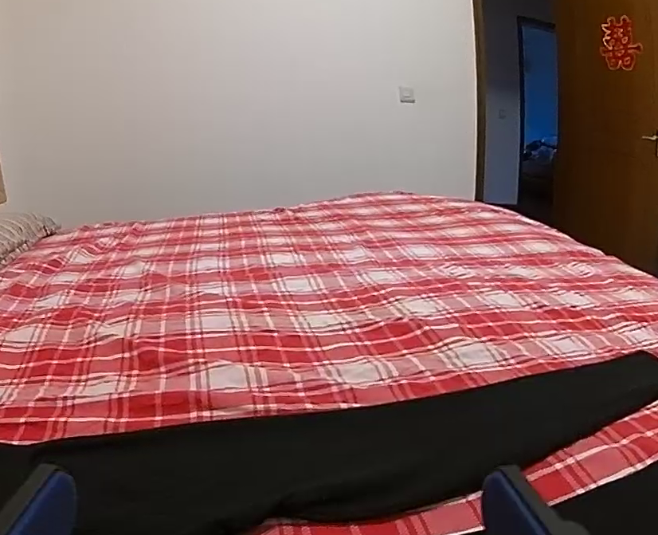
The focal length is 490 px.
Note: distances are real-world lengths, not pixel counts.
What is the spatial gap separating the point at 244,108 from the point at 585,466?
7.143ft

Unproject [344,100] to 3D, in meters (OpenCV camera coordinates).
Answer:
(0.091, -0.843, 2.375)

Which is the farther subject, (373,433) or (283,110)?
(283,110)

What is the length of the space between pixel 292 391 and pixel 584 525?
344mm

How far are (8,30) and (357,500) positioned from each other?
8.127 feet

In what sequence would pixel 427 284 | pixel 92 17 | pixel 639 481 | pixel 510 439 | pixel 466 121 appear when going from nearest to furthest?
pixel 639 481, pixel 510 439, pixel 427 284, pixel 92 17, pixel 466 121

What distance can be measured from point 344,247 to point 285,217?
41.1 cm

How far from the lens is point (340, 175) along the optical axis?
2.46 metres

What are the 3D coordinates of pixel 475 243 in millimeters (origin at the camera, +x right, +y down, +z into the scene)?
(361, -65, 1173)

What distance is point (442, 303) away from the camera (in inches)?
30.96

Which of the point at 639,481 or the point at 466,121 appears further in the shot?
the point at 466,121

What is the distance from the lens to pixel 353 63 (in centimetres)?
233.2

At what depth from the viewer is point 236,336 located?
675 millimetres

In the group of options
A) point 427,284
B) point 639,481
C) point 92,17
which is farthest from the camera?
point 92,17

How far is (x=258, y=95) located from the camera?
2243 mm

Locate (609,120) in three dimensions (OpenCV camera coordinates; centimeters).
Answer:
(168.6, -91.7, 249.2)

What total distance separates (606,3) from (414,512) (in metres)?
3.07

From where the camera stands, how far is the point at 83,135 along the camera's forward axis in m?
2.04

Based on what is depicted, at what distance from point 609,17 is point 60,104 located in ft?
9.87

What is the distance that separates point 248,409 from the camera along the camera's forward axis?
0.50 meters

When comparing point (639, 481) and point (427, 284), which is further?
point (427, 284)

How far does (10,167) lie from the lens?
1947 millimetres

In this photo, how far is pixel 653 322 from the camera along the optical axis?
0.72 m
